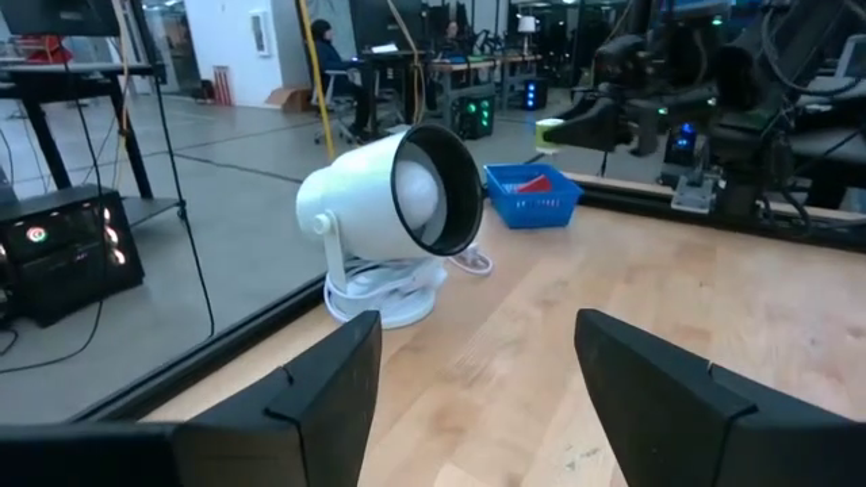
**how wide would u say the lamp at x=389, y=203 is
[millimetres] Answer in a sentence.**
The true width of the lamp at x=389, y=203 is 143mm.

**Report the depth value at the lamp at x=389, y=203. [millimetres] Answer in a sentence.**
The lamp at x=389, y=203 is at a depth of 321mm.

